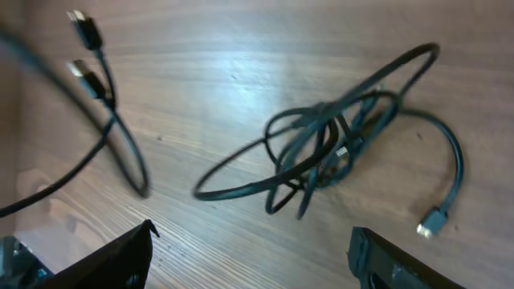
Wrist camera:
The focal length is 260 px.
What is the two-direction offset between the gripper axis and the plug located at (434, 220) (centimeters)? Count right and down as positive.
(17, 9)

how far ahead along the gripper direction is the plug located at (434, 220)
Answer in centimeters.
12

